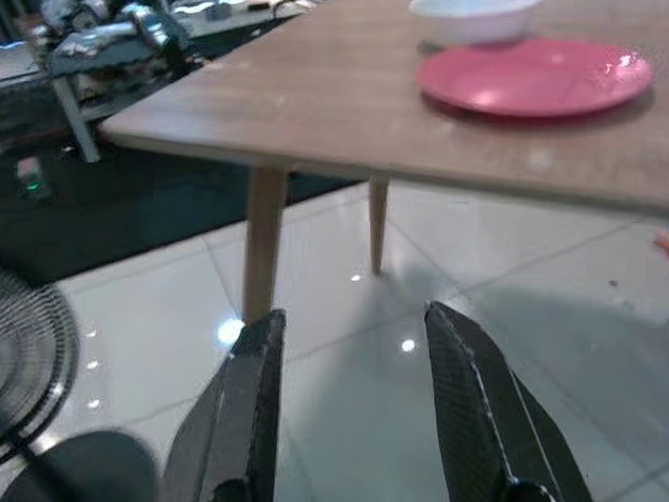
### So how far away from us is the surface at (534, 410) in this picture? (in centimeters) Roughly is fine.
Its depth is about 8 cm.

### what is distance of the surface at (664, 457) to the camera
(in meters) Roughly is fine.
0.84 m.

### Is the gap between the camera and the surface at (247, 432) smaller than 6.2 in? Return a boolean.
True

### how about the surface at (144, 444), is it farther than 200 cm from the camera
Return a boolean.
False

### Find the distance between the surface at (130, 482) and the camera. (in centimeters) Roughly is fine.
About 84 cm.

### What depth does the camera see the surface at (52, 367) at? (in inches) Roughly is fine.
It's roughly 25 in from the lens.

